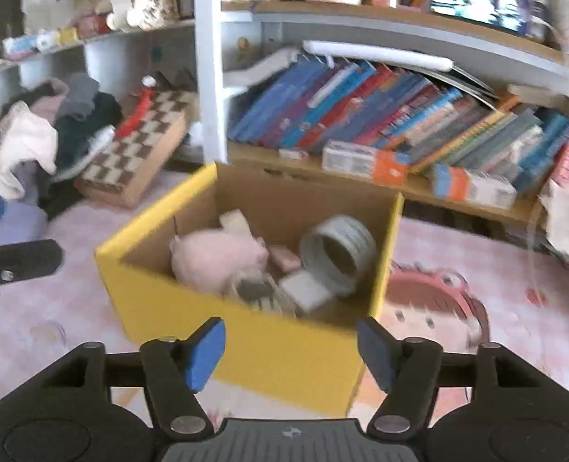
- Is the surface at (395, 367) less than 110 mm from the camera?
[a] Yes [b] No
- [a]
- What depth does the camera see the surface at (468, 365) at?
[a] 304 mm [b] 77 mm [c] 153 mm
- [b]
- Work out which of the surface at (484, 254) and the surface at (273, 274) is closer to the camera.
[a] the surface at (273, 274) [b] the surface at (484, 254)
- [a]
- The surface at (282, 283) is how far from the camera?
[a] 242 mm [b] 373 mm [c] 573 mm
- [b]
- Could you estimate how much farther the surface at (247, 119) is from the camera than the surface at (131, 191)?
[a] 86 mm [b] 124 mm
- [b]
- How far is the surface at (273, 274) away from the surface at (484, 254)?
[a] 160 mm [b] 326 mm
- [b]
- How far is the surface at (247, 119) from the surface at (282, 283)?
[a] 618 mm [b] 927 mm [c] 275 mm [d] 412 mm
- [d]
